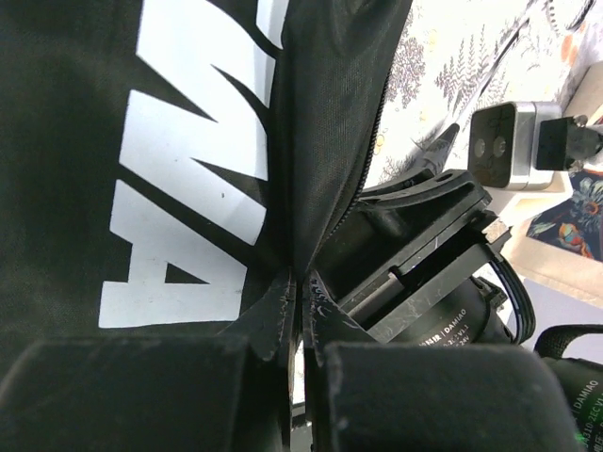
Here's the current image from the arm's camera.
Input: Checking: how far is pixel 139,255 from my camera right now? Use cm. A rough figure will do. Tell me briefly.
Output: 16 cm.
Input: Quick one: depth of pixel 96,88? Use cm. A rough figure will do. Tell me briefly.
Output: 14 cm or so.
Input: Work out whether pixel 517,231 or pixel 27,30 is the more distant one. Answer in a sentence.
Output: Pixel 517,231 lies farther out.
Input: distance from pixel 412,165 to pixel 517,231? Use cm. A rough figure will do. Tell me briefly.
Output: Just about 32 cm.
Input: When you look at this picture and think about how far things are from the camera, which would you say is nearer, pixel 412,165 or pixel 503,174? Answer in a sentence.
Output: The closer one is pixel 503,174.
